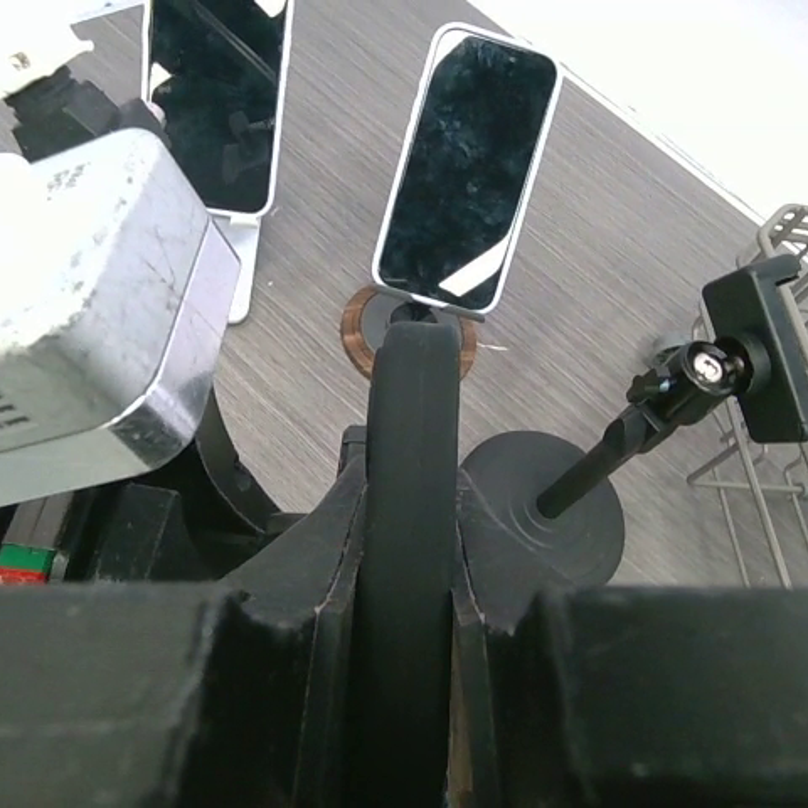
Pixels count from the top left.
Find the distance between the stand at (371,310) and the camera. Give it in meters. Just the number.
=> 0.442
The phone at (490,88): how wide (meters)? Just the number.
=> 0.074
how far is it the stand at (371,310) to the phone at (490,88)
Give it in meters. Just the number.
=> 0.156
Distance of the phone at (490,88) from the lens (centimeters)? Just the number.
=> 35.8
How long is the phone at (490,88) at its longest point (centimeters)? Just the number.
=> 15.0
